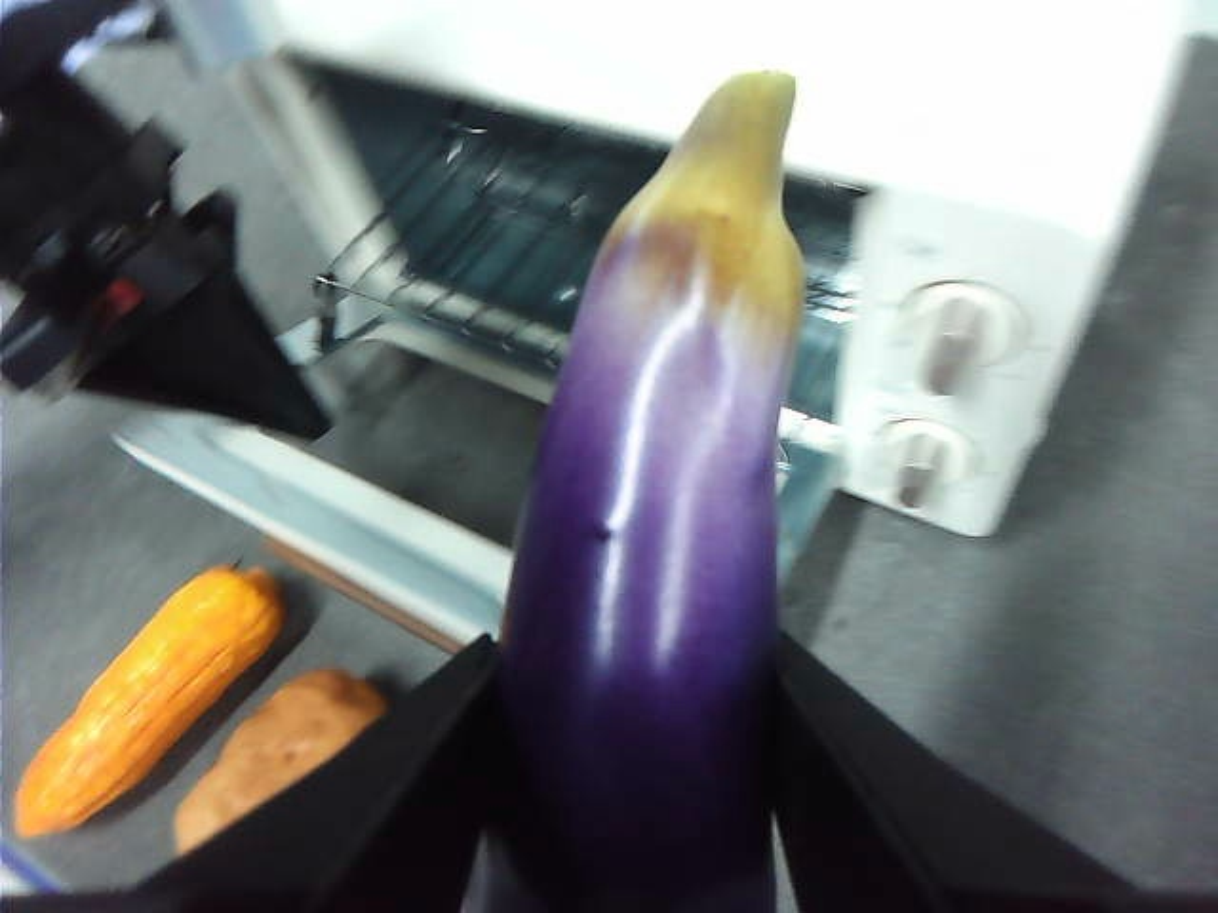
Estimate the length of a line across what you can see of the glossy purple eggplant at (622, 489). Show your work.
Actual size ≈ 2.8 cm
Endpoints: (531, 485), (773, 497)
Size in pixels = √((773 − 531)² + (497 − 485)²) = 242 px
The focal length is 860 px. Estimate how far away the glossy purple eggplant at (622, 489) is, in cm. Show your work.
Depth = focal length × actual size / size in pixels = 860 × 2.8 / 242 = 10.0 cm
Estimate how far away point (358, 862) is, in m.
0.071
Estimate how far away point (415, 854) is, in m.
0.084
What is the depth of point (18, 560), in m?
0.466
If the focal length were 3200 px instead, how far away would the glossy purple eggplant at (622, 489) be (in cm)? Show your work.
Depth = focal length × actual size / size in pixels = 3200 × 2.8 / 242 = 37.0 cm
